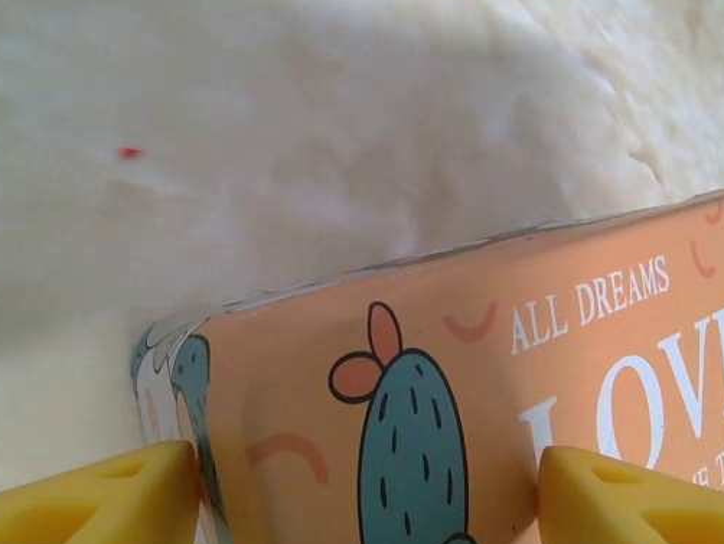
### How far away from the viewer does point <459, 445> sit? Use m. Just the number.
0.086

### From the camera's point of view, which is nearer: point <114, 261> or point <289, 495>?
point <289, 495>

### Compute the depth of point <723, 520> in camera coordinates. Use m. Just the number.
0.069

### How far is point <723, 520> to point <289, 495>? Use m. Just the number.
0.054

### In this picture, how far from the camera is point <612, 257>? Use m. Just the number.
0.110

